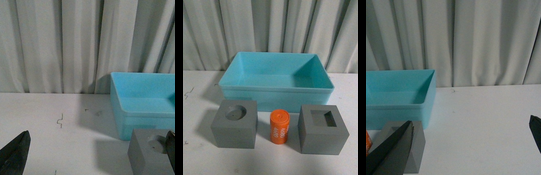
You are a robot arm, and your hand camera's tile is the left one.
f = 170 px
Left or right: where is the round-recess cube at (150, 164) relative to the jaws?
Should be right.
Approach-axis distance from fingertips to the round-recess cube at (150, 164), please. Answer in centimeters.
It's 11.8 cm.
